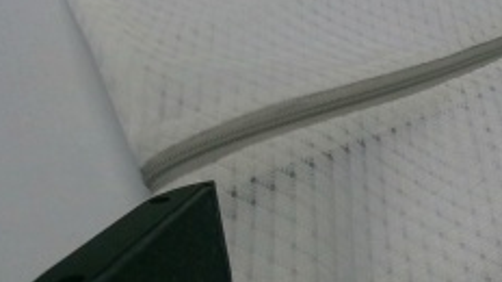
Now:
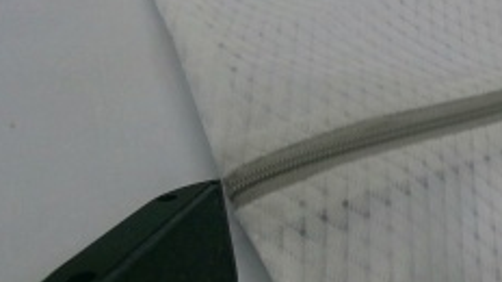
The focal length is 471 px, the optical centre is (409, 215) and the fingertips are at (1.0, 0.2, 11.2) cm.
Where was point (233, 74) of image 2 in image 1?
[147, 74]
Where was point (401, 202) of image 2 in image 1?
[305, 174]
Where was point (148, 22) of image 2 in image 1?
[68, 34]
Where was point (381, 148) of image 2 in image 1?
[288, 128]
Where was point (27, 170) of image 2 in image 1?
out of view
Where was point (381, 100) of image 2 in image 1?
[290, 86]
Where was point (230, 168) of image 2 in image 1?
[146, 157]
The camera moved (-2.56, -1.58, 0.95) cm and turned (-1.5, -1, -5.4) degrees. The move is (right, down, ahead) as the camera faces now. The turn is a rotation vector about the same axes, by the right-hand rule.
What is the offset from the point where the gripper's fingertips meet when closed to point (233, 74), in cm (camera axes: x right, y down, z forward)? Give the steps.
Match in image 1: (147, 74)
Lens distortion: small
Without the rotation = (147, 74) rotated by (1.5, 1, 5.4) degrees = (170, 38)
Shift in x = 170 − 233 = -63 px
Pixels from centre = 170 − 409 = -239 px
Depth = (focal length × move right − pixels from centre × move ahead) / shift = (471 × (-2.56) − (-239) × 0.95) / (-63) = (-1205.76 − (-227.05)) / (-63) = -978.71 / (-63) = 15.5 cm
Right of the camera = (x − centre x) × depth / focal length = (233 − 409) × 15.5 / 471 = -5.8 cm
Down from the camera = (y − centre y) × depth / focal length = (74 − 215) × 15.5 / 471 = -4.6 cm
Offset = (right, down, depth) − fingertips = (-5.8, -4.6, 15.5) − (1.0, 0.2, 11.2) = (-6.8, -4.8, 4.3) cm
Between the fingers? no
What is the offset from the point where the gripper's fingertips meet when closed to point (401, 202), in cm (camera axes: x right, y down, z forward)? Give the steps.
Match in image 1: (305, 174)
Lens distortion: small
Without the rotation = (305, 174) rotated by (1.5, 1, 5.4) degrees = (318, 153)
Shift in x = 318 − 401 = -83 px
Pixels from centre = 318 − 409 = -91 px
Depth = (focal length × move right − pixels from centre × move ahead) / shift = (471 × (-2.56) − (-91) × 0.95) / (-83) = (-1205.76 − (-86.45)) / (-83) = -1119.31 / (-83) = 13.5 cm
Right of the camera = (x − centre x) × depth / focal length = (401 − 409) × 13.5 / 471 = -0.2 cm
Down from the camera = (y − centre y) × depth / focal length = (202 − 215) × 13.5 / 471 = -0.4 cm
Offset = (right, down, depth) − fingertips = (-0.2, -0.4, 13.5) − (1.0, 0.2, 11.2) = (-1.2, -0.6, 2.3) cm
Between the fingers? no
